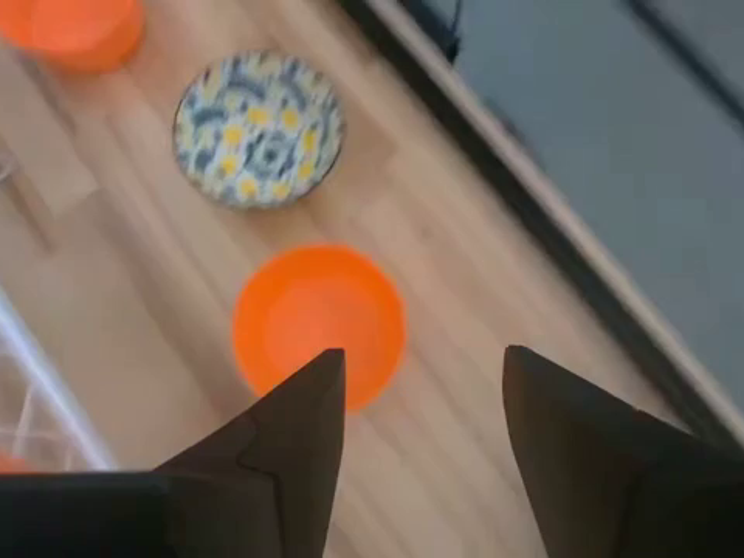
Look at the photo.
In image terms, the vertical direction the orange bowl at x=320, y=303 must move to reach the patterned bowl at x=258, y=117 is up.
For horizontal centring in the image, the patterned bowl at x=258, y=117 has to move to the right.
